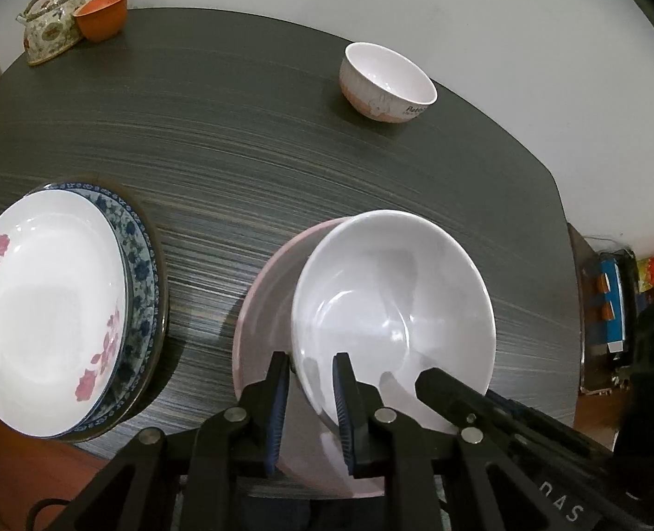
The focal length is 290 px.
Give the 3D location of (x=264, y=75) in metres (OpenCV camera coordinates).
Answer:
(-0.068, -0.222, 0.270)

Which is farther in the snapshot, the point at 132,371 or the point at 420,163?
the point at 420,163

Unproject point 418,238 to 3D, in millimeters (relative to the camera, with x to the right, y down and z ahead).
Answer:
(51, -16, 153)

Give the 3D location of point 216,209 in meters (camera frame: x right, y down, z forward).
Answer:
(-0.085, -0.044, 0.206)

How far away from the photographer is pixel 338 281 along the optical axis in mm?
163

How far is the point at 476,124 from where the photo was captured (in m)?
0.41

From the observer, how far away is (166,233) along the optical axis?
0.615 feet

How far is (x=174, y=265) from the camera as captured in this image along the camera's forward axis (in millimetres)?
183

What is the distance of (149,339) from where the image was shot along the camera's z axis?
0.15 metres

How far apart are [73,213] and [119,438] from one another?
16.1cm

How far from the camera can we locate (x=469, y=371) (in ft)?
0.47

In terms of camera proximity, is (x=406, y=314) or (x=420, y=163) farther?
(x=420, y=163)

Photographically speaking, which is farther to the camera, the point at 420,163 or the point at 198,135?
the point at 420,163

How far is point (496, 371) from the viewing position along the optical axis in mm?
259

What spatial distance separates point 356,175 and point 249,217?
0.370 ft

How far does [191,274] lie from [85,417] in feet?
0.41

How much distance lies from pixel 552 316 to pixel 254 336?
441mm

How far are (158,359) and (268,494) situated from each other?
0.418ft

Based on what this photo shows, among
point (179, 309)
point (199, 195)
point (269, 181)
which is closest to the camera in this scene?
point (179, 309)

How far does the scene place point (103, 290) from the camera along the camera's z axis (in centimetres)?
14.2

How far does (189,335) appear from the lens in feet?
0.57

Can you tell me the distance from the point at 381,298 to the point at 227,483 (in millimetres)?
141

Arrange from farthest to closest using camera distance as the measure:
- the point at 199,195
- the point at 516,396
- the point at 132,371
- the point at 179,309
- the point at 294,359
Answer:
the point at 516,396 → the point at 199,195 → the point at 179,309 → the point at 132,371 → the point at 294,359
